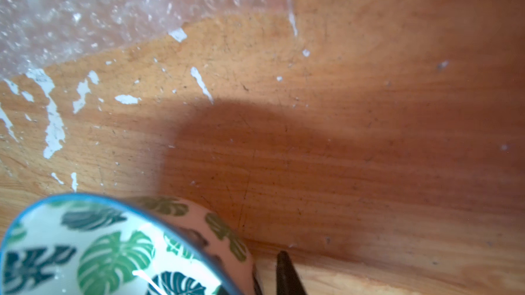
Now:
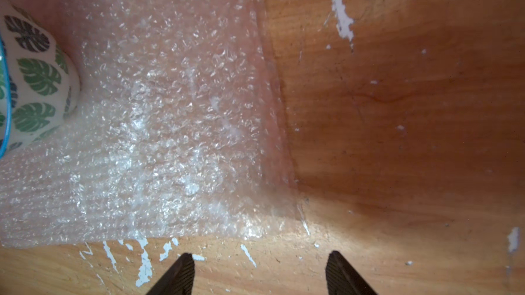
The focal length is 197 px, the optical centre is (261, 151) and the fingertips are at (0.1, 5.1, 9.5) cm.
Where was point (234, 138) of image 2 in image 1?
out of view
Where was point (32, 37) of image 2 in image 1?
out of view
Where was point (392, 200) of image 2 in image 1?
out of view
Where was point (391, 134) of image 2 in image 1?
out of view
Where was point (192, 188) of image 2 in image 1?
out of view
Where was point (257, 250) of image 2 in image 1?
[215, 74]
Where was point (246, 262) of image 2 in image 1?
[199, 97]
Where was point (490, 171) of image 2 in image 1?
out of view
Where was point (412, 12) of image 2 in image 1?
out of view
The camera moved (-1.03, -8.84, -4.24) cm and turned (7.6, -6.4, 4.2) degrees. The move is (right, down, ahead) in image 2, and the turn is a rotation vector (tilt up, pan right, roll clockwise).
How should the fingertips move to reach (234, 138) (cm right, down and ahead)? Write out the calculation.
Match in image 1: out of view, so can't triangulate
Depth ~ 13.2 cm
Right of the camera = (x - centre x) * depth / focal length = (234 - 261) * 13.2 / 197 = -1.8 cm
Down from the camera = (y - centre y) * depth / focal length = (138 - 151) * 13.2 / 197 = -0.9 cm
From the fingertips = (right, down, depth) - fingertips = (-1.8, -0.9, 13.2) - (0.1, 5.1, 9.5) = (-1.9, -6.0, 3.7) cm
Between the fingers? no
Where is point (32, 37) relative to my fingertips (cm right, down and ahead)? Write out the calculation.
Match in image 1: out of view, so can't triangulate
Depth ~ 13.3 cm
Right of the camera ~ -15.6 cm
Down from the camera ~ -7.2 cm
From the fingertips = (right, down, depth) - fingertips = (-15.6, -7.2, 13.3) - (0.1, 5.1, 9.5) = (-15.7, -12.3, 3.8) cm
Between the fingers? no
